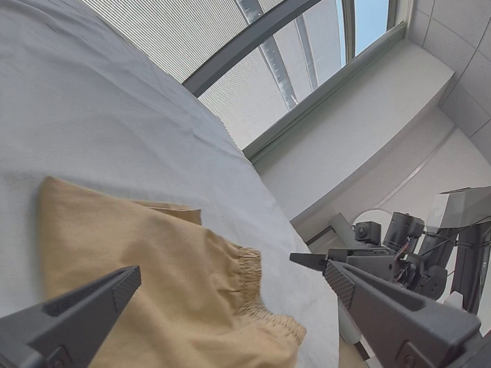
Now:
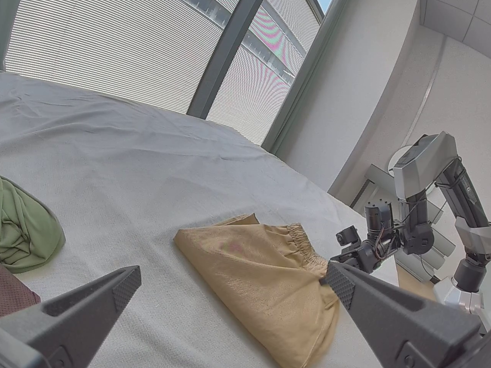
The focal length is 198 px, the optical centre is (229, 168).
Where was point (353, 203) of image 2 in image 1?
[308, 242]
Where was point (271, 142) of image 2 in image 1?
[251, 152]
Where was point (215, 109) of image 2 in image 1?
[208, 96]
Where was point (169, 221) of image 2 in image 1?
[57, 163]
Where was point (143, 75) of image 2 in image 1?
[153, 24]
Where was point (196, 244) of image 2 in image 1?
[58, 215]
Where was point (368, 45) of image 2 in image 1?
[382, 101]
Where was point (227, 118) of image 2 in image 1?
[215, 110]
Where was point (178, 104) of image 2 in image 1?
[175, 71]
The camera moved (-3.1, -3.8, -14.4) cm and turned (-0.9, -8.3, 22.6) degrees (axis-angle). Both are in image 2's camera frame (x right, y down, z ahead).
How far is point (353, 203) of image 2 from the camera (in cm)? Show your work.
Same point in image 1: (308, 242)
Lens distortion: too large to triangulate
Depth ≈ 227.1 cm
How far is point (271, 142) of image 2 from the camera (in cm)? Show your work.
Same point in image 1: (251, 152)
Lens distortion: small
Corrected for the turn = (251, 152) rotated by (0.9, 8.3, -22.6) degrees = (271, 135)
Parallax in y = 135 - 142 = -7 px, too small to triangulate
Depth ≈ 212.7 cm
